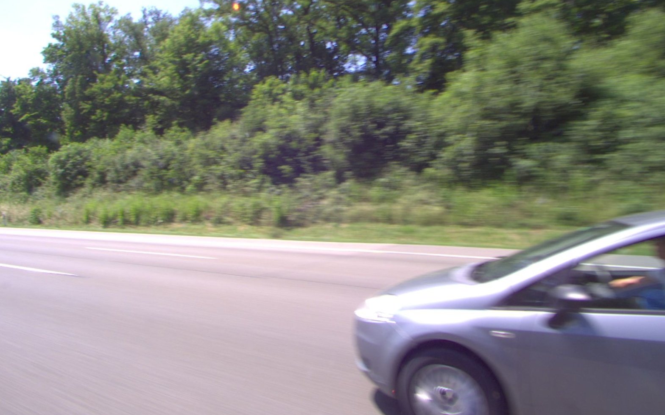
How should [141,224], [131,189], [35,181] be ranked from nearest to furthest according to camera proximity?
[141,224]
[131,189]
[35,181]

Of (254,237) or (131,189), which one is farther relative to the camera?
(131,189)

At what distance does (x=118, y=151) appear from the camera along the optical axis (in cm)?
3792

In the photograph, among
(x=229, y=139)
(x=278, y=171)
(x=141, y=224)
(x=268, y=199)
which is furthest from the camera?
(x=229, y=139)

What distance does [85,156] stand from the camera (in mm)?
37367

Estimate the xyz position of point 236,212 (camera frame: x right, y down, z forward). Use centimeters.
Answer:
(-586, 28, 2477)

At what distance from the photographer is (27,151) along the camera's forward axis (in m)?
48.8

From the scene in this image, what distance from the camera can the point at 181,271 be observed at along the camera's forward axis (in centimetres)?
932

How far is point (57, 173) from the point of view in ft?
119

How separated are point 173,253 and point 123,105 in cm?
4283

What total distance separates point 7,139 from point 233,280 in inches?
2662

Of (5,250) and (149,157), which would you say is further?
(149,157)

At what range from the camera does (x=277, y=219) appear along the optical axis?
22.6 m

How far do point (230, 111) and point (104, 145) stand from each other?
1441cm

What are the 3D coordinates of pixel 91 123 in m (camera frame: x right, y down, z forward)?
(-29.47, -9.80, 48.97)

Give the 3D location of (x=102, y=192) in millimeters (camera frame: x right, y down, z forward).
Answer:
(-19399, -1188, 33925)

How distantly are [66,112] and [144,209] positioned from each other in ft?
107

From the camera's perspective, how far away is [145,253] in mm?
12785

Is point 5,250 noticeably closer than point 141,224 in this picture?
Yes

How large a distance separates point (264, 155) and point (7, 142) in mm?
49126

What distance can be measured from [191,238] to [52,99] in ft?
170

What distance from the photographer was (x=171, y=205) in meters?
27.4

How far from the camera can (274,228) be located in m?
22.3
